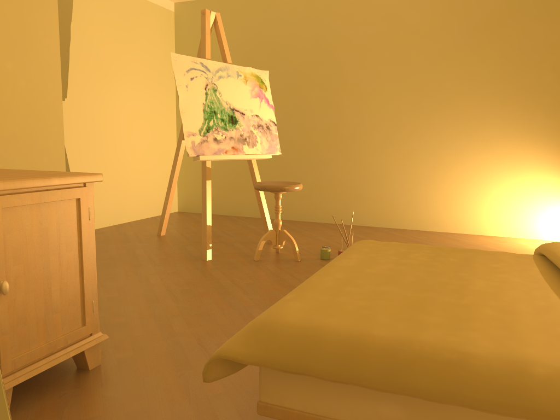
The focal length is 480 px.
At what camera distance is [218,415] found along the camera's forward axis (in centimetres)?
149

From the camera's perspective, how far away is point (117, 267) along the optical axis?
3.24 m

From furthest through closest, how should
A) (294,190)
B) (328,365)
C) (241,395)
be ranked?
(294,190) → (241,395) → (328,365)

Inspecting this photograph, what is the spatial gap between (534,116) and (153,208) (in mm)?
3906

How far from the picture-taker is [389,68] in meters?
4.69

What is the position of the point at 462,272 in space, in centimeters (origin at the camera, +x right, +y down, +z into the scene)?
(60, 20, 158)

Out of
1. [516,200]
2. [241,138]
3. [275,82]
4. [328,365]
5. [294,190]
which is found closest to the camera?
[328,365]

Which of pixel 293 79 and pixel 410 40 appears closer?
pixel 410 40

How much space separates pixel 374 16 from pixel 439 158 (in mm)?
1506

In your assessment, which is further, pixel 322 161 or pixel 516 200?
pixel 322 161

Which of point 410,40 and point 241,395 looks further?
point 410,40

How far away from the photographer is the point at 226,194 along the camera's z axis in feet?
18.2

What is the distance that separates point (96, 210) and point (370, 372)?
13.5 feet

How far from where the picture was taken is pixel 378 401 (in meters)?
1.07

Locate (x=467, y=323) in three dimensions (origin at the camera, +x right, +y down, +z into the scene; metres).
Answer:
(0.43, 0.26, 1.12)

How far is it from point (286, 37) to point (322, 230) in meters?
2.06

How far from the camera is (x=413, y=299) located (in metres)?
1.30

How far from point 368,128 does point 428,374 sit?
4.08m

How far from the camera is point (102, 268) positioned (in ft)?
10.5

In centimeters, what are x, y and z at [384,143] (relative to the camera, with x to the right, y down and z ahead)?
(103, -66, 480)

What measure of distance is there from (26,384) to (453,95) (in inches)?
162

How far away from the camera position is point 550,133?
4.23 metres

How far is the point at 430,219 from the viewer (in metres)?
4.71
